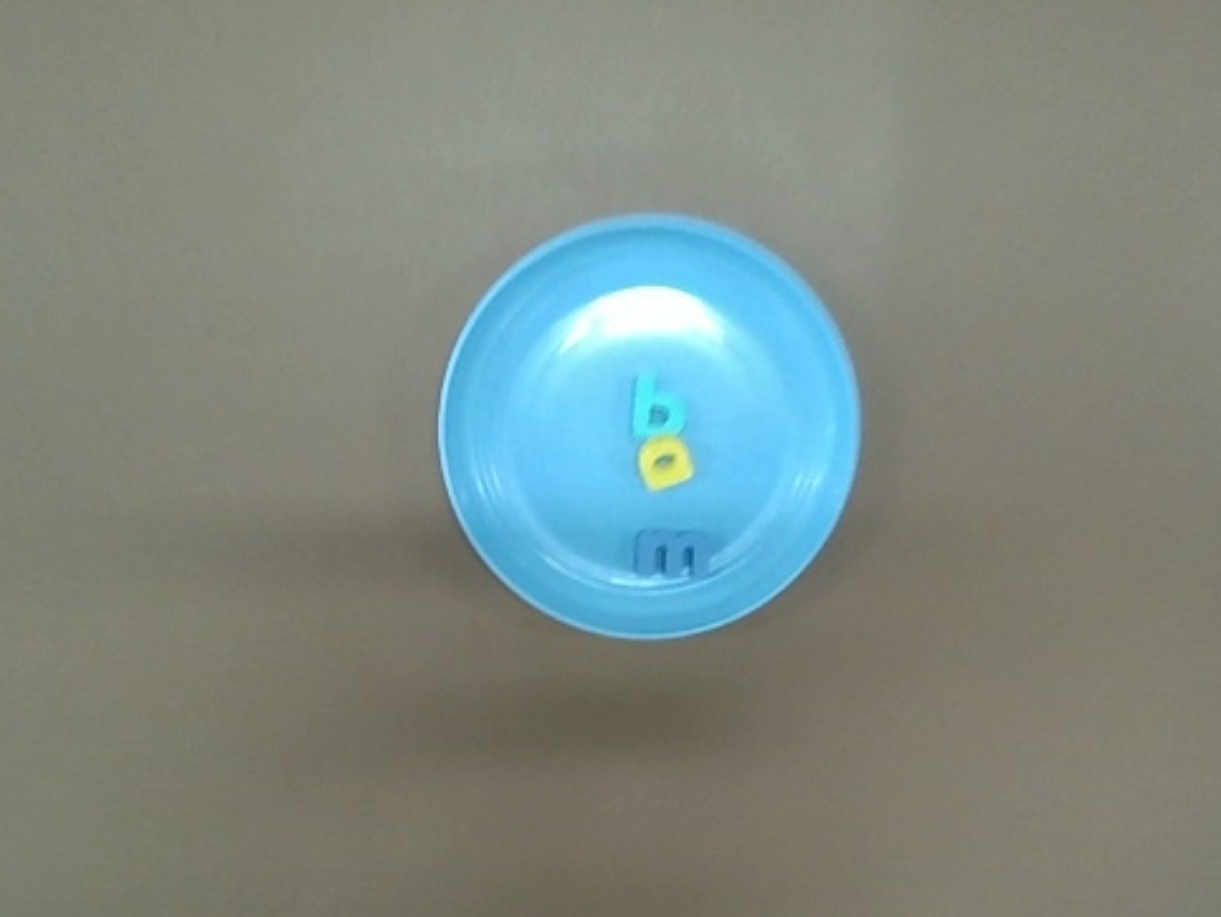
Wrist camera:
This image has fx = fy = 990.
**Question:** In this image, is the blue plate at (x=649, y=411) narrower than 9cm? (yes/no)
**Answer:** no

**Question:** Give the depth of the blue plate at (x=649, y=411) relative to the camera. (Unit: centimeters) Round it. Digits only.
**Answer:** 47

